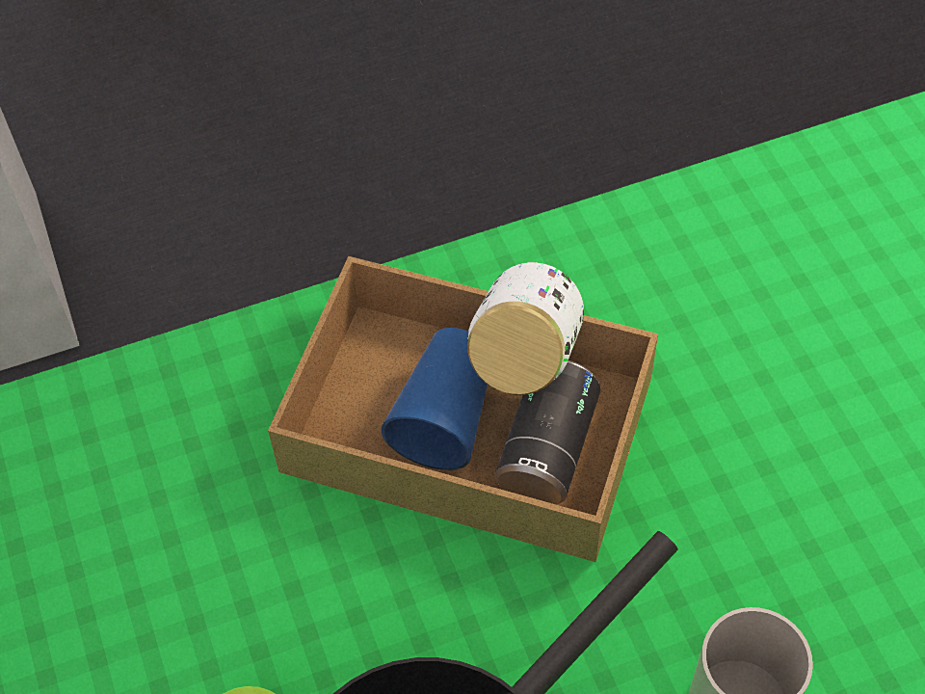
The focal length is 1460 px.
Q1. Compute the depth of the can near [549, 436] in camera coordinates.
(A) 0.59 metres (B) 0.27 metres (C) 1.27 metres (D) 0.13 metres
A1. (C) 1.27 metres

Q2. does point [778, 120] sit closer to the lens than the jar near [525, 329] does
(A) Yes (B) No
A2. (B) No

Q3. Tell me the distance between the camera and the cup near [439, 403].
(A) 0.66 metres (B) 0.34 metres (C) 2.46 metres (D) 1.27 metres
A3. (D) 1.27 metres

Q4. what depth is point [649, 483] at
(A) 1.32 metres (B) 0.79 metres (C) 2.21 metres
A4. (A) 1.32 metres

Q5. What is the depth value of point [442, 401]?
(A) 0.78 metres (B) 2.09 metres (C) 1.28 metres
A5. (C) 1.28 metres

